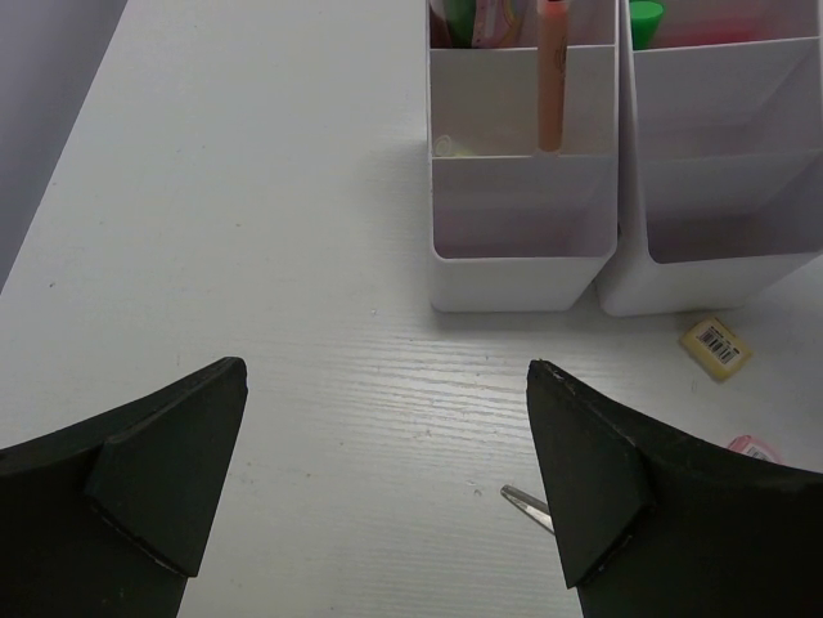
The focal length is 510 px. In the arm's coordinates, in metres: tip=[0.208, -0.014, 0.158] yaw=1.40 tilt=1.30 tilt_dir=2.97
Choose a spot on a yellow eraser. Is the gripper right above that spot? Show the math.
Yellow eraser: at (710, 341)
Where the gripper would land: (395, 451)
Gap right in the picture ≈ 0.184 m
Gap up in the picture ≈ 0.060 m
Picture right, in the arm's axes = (cos(yaw), sin(yaw)) = (cos(1.40), sin(1.40)) = (0.170, 0.985)
Picture up, in the arm's axes = (-sin(yaw), cos(yaw)) = (-0.985, 0.170)
Move = gap right * picture right + gap up * picture up = 0.184 * (0.170, 0.985) + 0.060 * (-0.985, 0.170) = (-0.028, 0.191) m
Target = tip + move = (0.208, -0.014) + (-0.028, 0.191) = (0.180, 0.177) m
Distance to move = sqrt((-0.028)^2 + 0.191^2) = 0.193 m
Lined up (within 0.02 m)? 0.193 >= 0.02, so no
